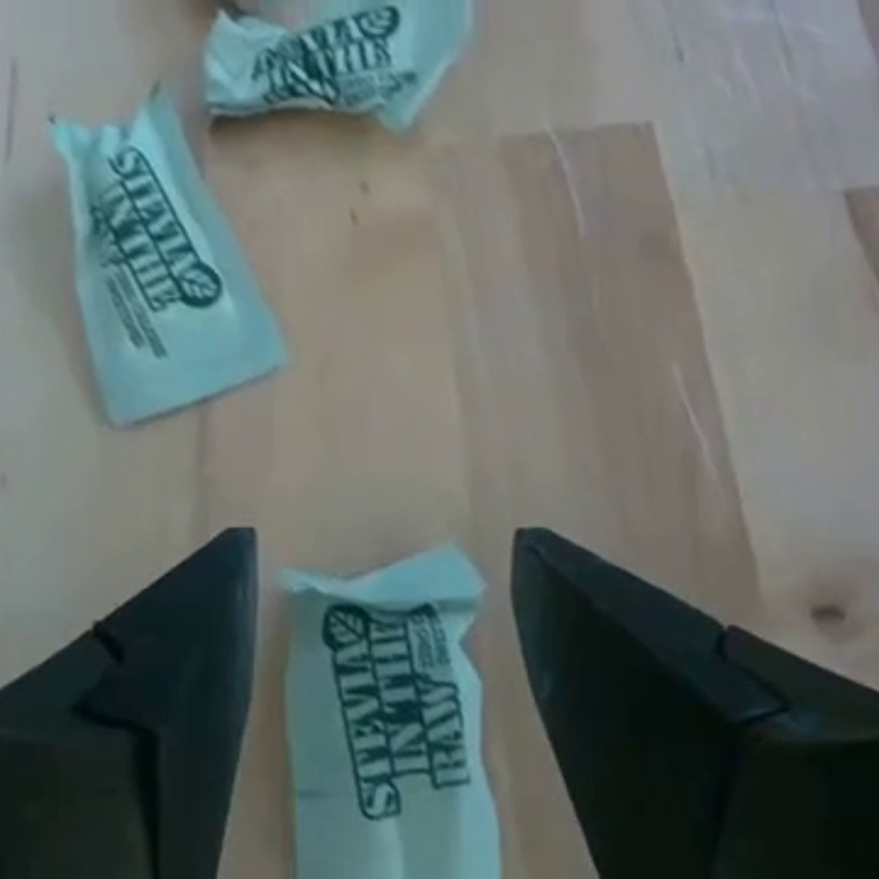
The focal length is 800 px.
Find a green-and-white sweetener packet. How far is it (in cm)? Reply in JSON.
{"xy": [357, 64], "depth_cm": 14.7}
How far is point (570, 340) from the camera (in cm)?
13.6
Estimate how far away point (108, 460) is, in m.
0.14
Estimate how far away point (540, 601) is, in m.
0.10
